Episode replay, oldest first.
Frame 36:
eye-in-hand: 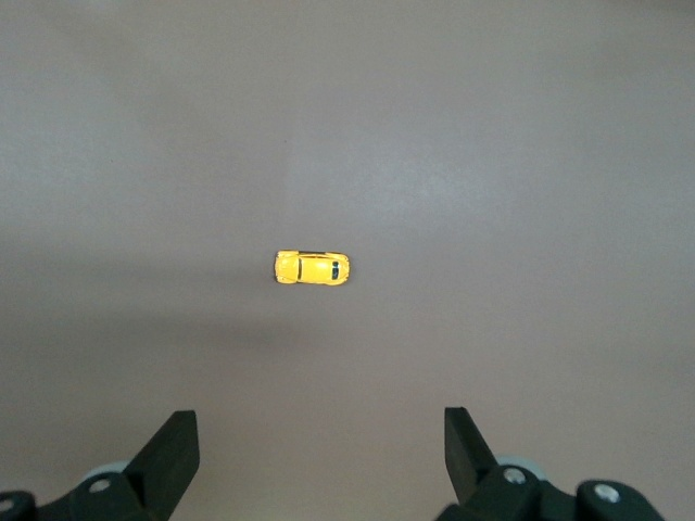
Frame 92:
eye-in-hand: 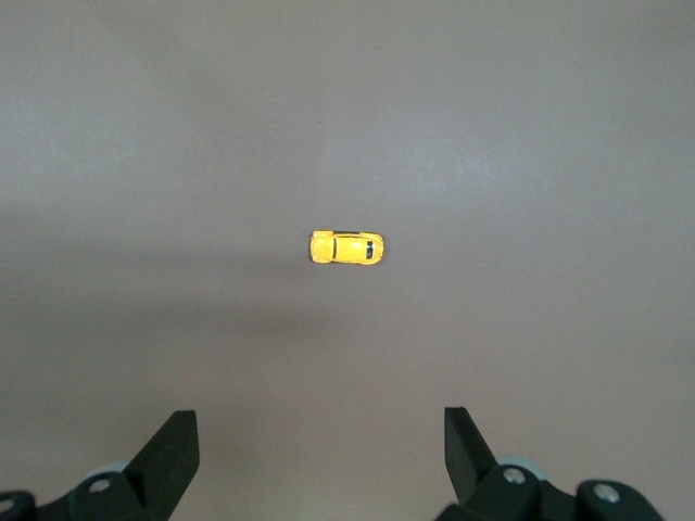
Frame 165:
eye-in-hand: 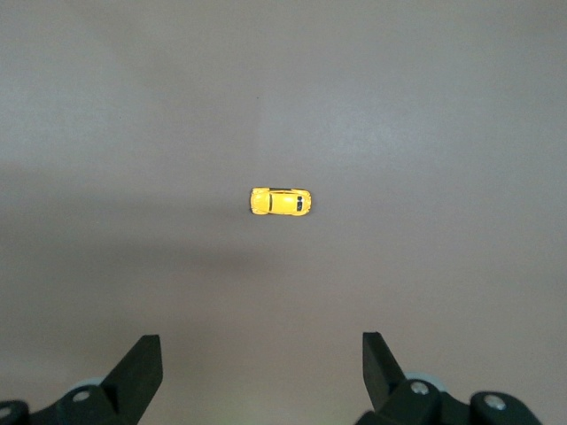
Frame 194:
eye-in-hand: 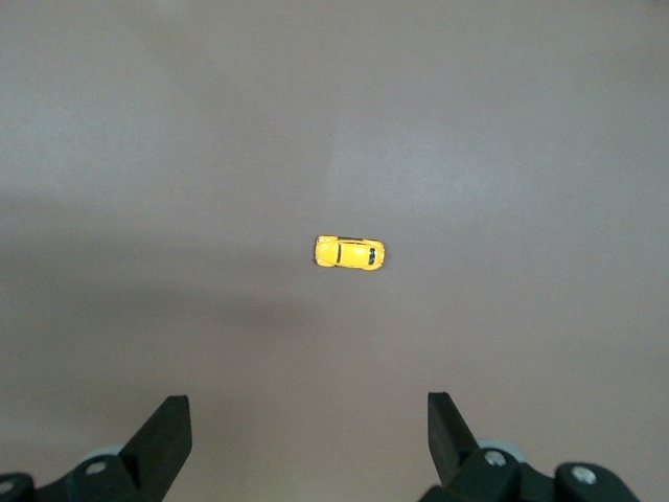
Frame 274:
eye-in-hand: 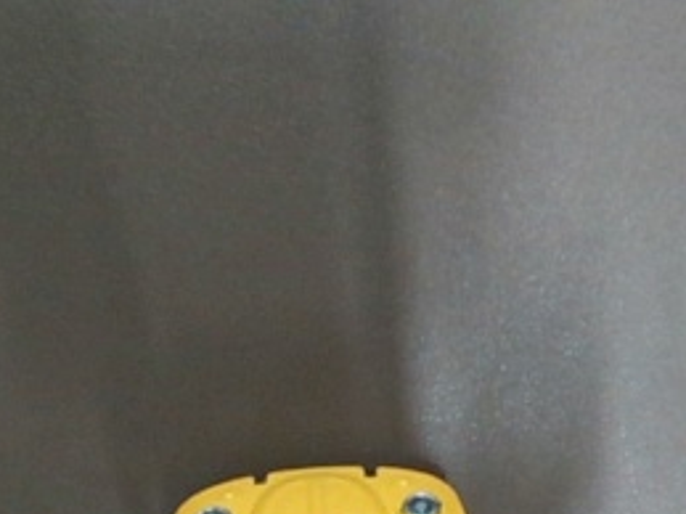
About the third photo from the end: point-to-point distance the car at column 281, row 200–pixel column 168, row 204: 21 cm
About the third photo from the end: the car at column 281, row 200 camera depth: 58 cm
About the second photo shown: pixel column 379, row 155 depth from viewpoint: 60 cm
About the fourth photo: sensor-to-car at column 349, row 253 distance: 60 cm
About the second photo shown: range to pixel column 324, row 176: 61 cm
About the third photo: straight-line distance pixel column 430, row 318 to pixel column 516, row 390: 23 cm
